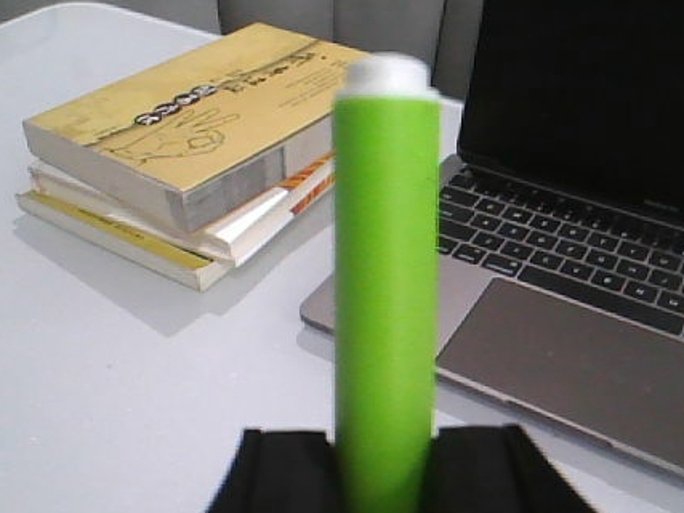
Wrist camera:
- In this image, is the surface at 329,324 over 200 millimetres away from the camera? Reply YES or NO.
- YES
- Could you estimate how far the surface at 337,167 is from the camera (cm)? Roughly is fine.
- 10 centimetres.
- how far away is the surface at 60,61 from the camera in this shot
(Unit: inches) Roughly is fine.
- About 28 inches from the camera.
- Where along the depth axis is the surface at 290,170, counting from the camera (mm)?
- Roughly 489 millimetres.
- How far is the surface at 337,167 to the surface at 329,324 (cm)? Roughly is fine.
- Straight line: 33 centimetres.
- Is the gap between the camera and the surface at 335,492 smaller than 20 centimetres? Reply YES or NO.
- YES
